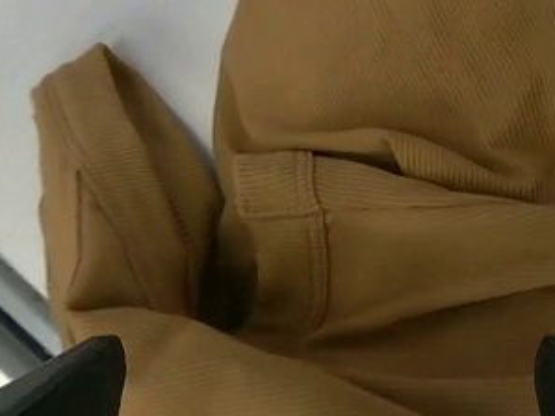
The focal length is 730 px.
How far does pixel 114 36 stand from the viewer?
0.28 metres

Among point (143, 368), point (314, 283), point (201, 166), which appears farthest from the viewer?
point (201, 166)

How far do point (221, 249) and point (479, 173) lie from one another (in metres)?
0.09

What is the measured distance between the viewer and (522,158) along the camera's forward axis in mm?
201

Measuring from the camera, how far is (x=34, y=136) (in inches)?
11.40

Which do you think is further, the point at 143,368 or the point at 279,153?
the point at 279,153

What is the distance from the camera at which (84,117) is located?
0.24 metres

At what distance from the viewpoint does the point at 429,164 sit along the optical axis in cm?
20.1

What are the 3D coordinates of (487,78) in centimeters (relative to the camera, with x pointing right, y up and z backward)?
(5.9, 3.6, -20.3)

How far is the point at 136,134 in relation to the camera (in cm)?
24.3

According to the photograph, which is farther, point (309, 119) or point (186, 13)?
point (186, 13)

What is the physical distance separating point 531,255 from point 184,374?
96 millimetres

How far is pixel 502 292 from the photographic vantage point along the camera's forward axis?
0.19 metres

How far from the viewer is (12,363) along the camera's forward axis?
29.7cm

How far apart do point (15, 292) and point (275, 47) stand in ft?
0.49

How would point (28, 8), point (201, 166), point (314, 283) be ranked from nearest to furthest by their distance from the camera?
point (314, 283) → point (201, 166) → point (28, 8)

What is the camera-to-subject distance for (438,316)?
198mm

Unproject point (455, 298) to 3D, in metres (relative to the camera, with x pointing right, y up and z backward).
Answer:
(0.048, -0.024, -0.190)

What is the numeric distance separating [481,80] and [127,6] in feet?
0.45

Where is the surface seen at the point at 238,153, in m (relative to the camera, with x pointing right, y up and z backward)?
(-0.012, 0.017, -0.239)

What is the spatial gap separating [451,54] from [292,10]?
0.05m

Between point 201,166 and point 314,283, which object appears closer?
point 314,283
